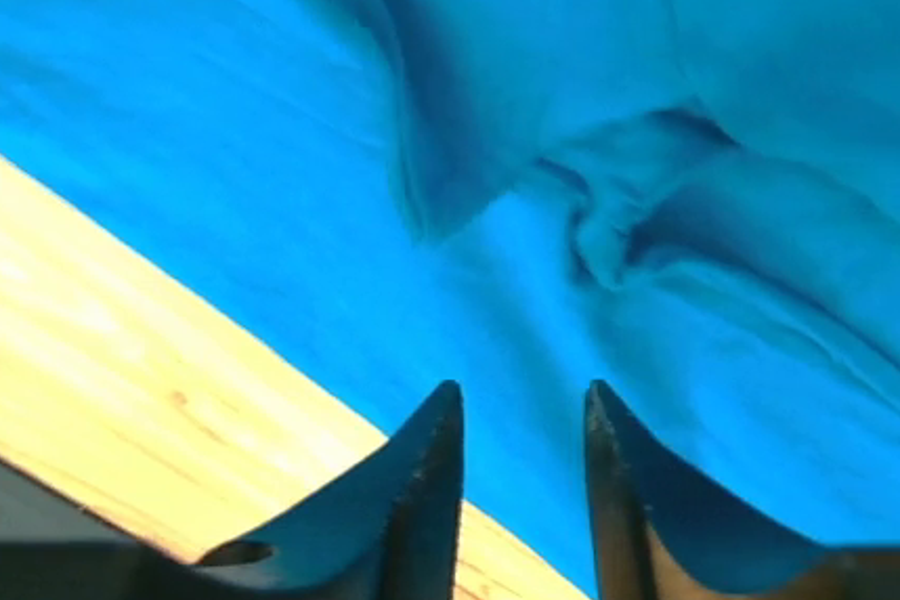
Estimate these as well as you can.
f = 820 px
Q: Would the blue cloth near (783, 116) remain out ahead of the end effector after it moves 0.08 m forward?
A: No
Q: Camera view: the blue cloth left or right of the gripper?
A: right
